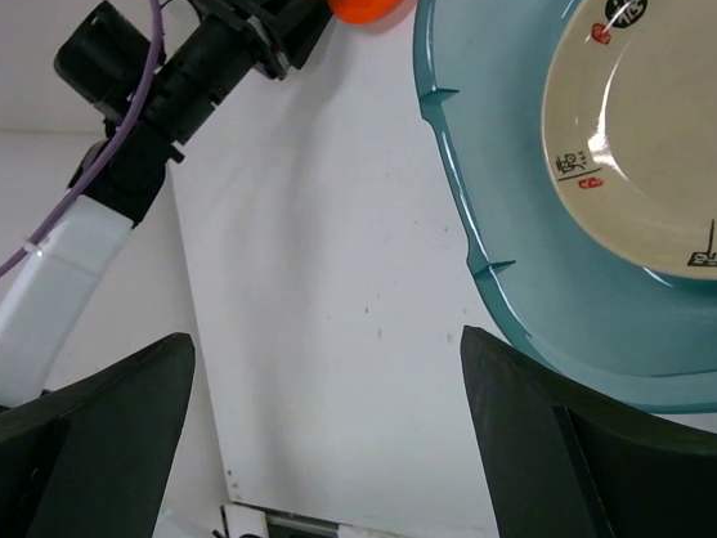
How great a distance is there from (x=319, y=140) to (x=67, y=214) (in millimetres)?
244

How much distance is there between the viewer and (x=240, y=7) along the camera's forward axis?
409 millimetres

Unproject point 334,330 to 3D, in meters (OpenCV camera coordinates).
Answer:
(-0.025, 0.063, 0.527)

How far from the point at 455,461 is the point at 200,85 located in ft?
1.184

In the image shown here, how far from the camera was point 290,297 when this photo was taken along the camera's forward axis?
1.975ft

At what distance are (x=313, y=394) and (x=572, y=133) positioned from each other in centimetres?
41.6

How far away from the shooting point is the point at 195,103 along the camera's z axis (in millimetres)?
410

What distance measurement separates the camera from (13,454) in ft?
0.223

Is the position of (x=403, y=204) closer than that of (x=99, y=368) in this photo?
Yes

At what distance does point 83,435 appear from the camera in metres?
0.085

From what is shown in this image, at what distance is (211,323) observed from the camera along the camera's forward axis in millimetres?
845

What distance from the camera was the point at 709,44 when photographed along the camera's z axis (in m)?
0.207

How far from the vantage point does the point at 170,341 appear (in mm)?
130

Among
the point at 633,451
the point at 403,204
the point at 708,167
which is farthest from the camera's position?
the point at 403,204

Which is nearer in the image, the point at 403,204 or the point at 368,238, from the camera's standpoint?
the point at 403,204

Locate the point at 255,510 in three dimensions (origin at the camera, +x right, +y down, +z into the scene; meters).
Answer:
(-0.155, 0.363, 0.754)

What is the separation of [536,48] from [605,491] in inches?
11.82

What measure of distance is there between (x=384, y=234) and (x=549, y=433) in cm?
36.4

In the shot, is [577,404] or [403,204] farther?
[403,204]

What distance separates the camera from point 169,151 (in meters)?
0.416

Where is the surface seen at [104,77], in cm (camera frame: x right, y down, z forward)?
(-19.4, -14.6, 38.2)

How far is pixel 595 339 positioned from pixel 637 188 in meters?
0.099

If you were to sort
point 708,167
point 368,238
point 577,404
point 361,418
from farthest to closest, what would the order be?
point 361,418, point 368,238, point 708,167, point 577,404
